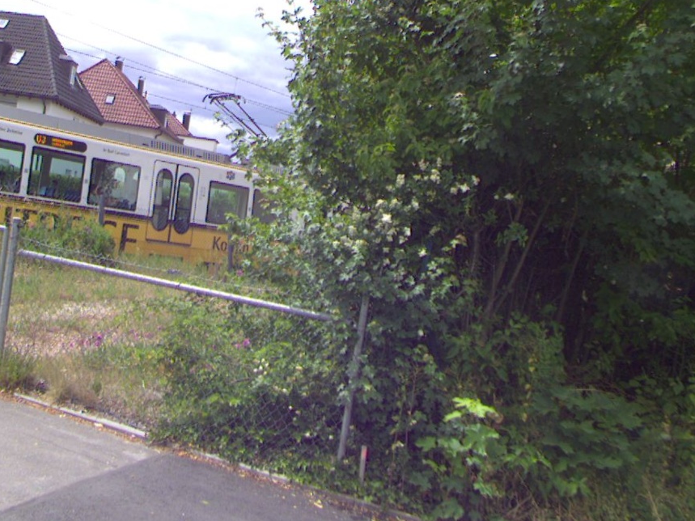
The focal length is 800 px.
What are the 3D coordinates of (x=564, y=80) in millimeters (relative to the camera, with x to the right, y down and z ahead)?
(1165, -956, 4628)

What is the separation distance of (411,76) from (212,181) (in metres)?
17.3

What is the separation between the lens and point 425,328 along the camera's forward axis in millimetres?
4513

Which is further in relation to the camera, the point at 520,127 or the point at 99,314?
the point at 99,314

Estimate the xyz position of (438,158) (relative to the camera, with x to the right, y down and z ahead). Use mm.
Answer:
(501, -563, 4688)

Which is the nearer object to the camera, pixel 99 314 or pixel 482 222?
pixel 482 222

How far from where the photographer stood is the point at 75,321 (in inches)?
326

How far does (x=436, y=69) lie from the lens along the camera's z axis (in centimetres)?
497

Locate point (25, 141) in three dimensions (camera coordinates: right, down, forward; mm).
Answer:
(-7805, -2770, 18331)

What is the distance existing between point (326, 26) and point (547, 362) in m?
2.28

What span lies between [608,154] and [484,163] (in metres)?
0.67

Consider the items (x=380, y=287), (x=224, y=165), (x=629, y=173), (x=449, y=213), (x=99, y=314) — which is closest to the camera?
(x=629, y=173)

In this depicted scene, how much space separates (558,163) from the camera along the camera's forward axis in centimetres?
497

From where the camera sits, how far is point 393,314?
4.54 metres

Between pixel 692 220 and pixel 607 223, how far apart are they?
744 millimetres

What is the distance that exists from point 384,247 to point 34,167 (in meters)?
18.5

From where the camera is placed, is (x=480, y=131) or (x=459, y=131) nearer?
(x=480, y=131)

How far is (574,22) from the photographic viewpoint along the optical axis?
401 centimetres

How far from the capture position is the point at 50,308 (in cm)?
929

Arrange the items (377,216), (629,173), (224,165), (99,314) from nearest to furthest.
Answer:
(629,173)
(377,216)
(99,314)
(224,165)

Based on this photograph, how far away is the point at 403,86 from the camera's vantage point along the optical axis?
5148 mm

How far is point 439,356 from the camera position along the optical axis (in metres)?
4.64

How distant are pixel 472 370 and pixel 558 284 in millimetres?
1587
